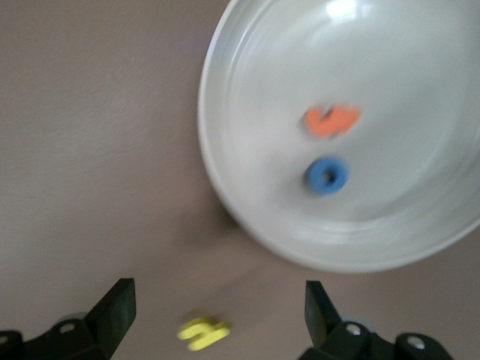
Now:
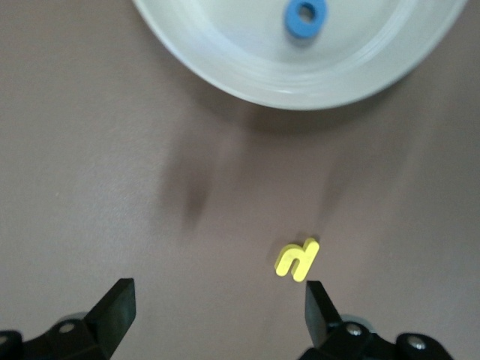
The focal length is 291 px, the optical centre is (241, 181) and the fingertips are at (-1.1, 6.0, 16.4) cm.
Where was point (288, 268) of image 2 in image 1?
[189, 336]
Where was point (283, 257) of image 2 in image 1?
[192, 327]
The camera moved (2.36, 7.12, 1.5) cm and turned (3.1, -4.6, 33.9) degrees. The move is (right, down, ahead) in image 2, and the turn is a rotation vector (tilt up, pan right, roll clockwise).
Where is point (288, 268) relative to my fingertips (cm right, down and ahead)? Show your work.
Match in image 1: (189, 336)
Lens distortion: small
Corrected for the turn = (189, 336) rotated by (-3.1, 4.6, -33.9) degrees = (313, 352)
Shift in y = 352 - 268 = 84 px
Pixels from centre = 352 - 181 = 171 px
Depth = (focal length * move down - pixels from centre * move ahead) / shift = (291 * 7.12 - 171 * 1.5) / 84 = (2071.92 - 256.5) / 84 = 1815.42 / 84 = 21.6 cm
Right of the camera = (x - centre x) * depth / focal length = (288 - 241) * 21.6 / 291 = 3.5 cm
Down from the camera = (y - centre y) * depth / focal length = (268 - 181) * 21.6 / 291 = 6.5 cm
From the fingertips = (right, down, depth) - fingertips = (3.5, 6.5, 21.6) - (-1.1, 6.0, 16.4) = (4.6, 0.5, 5.2) cm
Between the fingers? no
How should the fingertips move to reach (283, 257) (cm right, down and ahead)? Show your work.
Match in image 1: (192, 327)
Lens distortion: small
Corrected for the turn = (192, 327) rotated by (-3.1, 4.6, -33.9) degrees = (310, 343)
Shift in y = 343 - 257 = 86 px
Pixels from centre = 343 - 181 = 162 px
Depth = (focal length * move down - pixels from centre * move ahead) / shift = (291 * 7.12 - 162 * 1.5) / 86 = (2071.92 - 243) / 86 = 1828.92 / 86 = 21.3 cm
Right of the camera = (x - centre x) * depth / focal length = (283 - 241) * 21.3 / 291 = 3.1 cm
Down from the camera = (y - centre y) * depth / focal length = (257 - 181) * 21.3 / 291 = 5.6 cm
From the fingertips = (right, down, depth) - fingertips = (3.1, 5.6, 21.3) - (-1.1, 6.0, 16.4) = (4.2, -0.4, 4.9) cm
Between the fingers? no
